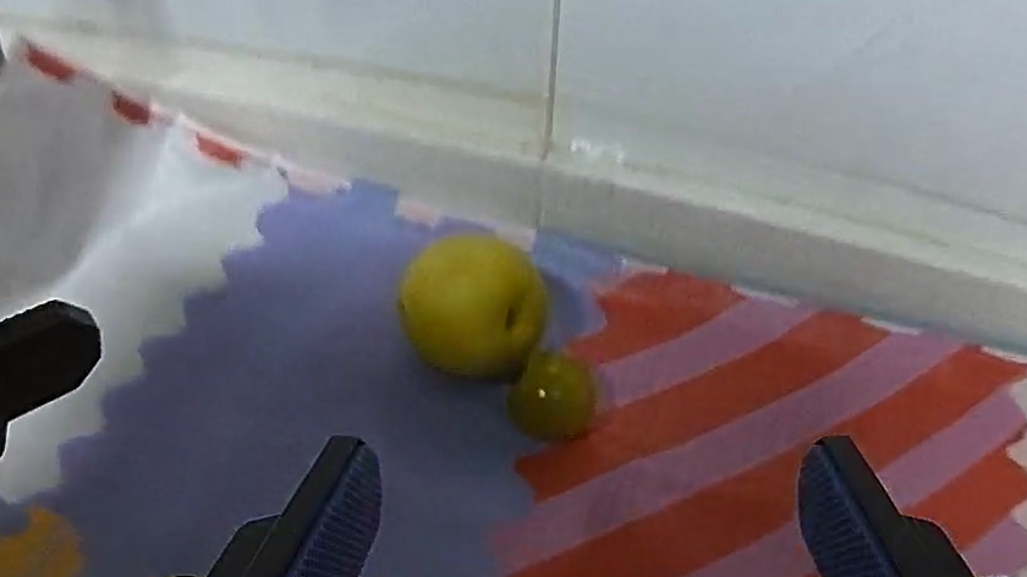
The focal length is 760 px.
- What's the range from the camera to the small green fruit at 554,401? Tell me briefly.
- Estimated at 23.1 cm.
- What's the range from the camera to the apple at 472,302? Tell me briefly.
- Estimated at 23.5 cm.
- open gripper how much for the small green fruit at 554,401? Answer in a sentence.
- That'd be about 2.7 cm.
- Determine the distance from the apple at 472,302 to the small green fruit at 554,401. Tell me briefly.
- ~4.0 cm
